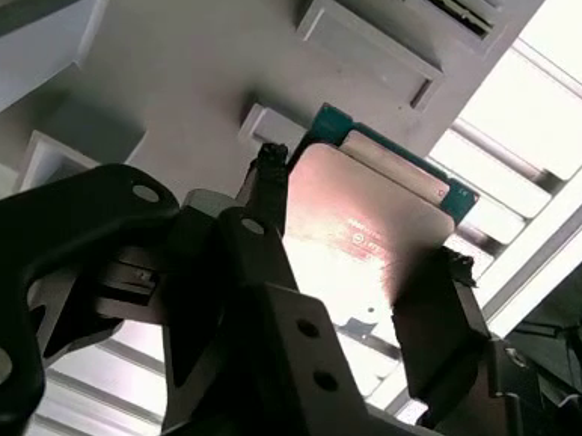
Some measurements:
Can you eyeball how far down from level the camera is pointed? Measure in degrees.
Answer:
about 60 deg
